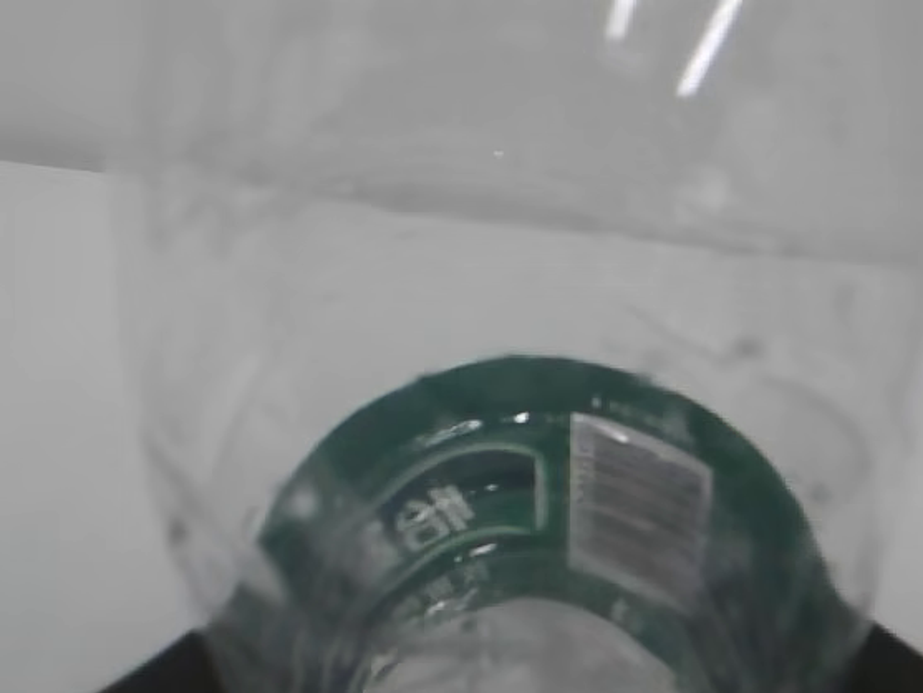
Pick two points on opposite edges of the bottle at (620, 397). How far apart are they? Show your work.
True size ≈ 25.5 cm
Edge pixels: (141, 397), (912, 397)
Apparent size = 912 − 141 = 771 px
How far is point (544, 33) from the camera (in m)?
0.345
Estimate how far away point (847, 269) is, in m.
0.359
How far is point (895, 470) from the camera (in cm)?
25.2
